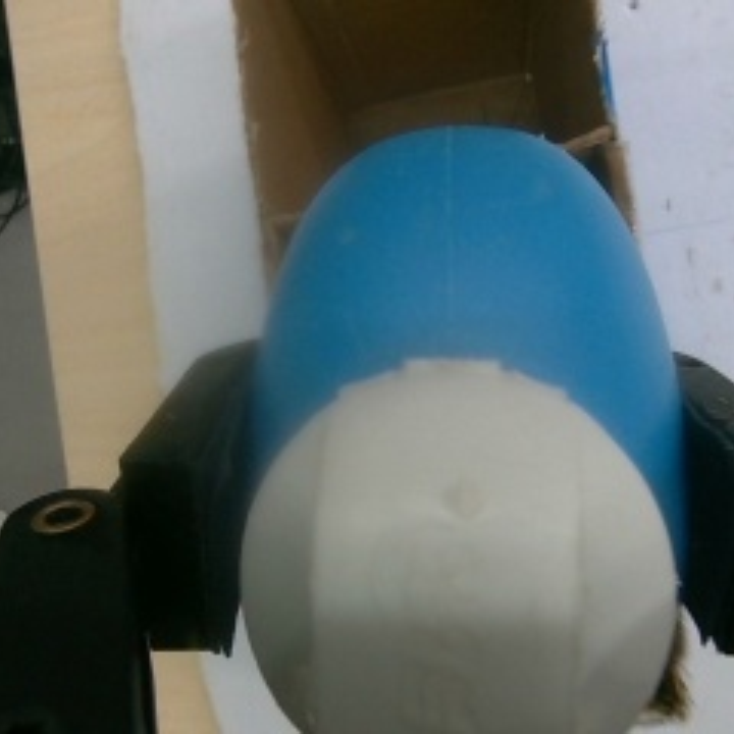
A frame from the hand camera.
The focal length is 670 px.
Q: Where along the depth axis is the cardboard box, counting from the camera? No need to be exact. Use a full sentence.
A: The distance from the camera to the cardboard box is 291mm.
